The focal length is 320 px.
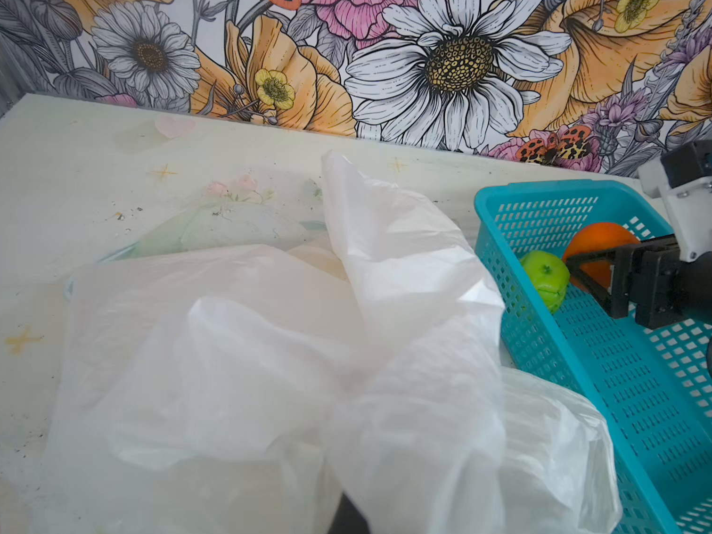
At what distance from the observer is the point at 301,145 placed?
510 mm

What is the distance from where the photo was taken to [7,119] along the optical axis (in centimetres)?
44.4

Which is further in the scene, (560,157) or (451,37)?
(560,157)

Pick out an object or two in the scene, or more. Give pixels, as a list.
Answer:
- bag (285, 349)

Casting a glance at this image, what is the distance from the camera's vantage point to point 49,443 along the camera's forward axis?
259 millimetres

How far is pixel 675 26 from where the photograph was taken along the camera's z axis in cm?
42.6

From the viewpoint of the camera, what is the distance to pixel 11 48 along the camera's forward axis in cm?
46.4

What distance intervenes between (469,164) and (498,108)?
0.099 meters

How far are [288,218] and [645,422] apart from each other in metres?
0.474

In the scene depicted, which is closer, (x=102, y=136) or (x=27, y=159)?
(x=27, y=159)

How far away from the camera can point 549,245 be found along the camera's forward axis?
0.442 metres

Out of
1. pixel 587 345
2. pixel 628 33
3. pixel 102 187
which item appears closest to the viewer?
pixel 587 345

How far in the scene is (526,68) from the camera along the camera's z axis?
47.7cm

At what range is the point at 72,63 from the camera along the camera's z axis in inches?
18.89

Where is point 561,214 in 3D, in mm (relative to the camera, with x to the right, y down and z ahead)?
(282, -67, 408)

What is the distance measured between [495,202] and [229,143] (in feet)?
1.263

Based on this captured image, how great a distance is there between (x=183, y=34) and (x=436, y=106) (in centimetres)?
38.5

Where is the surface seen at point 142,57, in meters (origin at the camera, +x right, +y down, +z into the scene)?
(-0.303, -0.281, 0.473)
